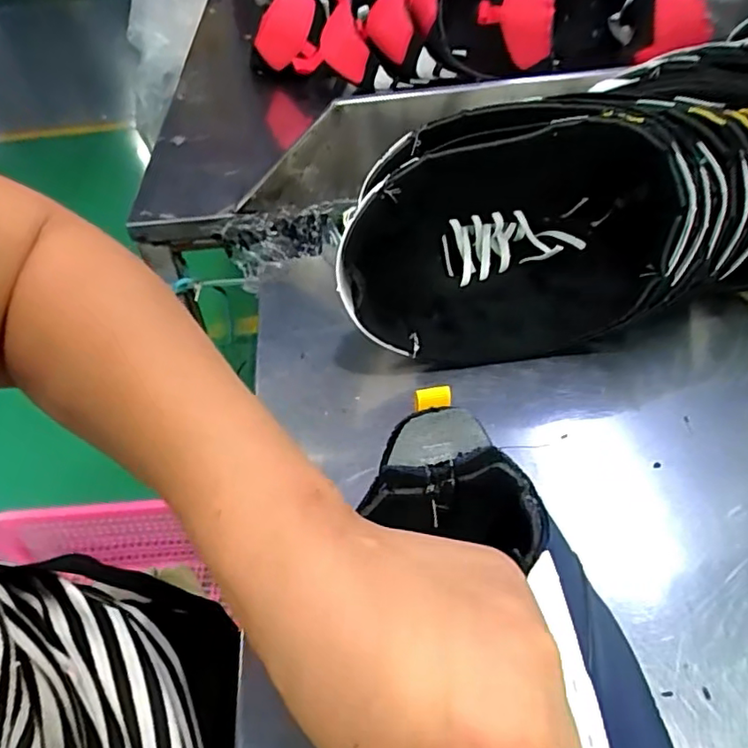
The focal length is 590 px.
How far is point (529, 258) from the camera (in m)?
0.352
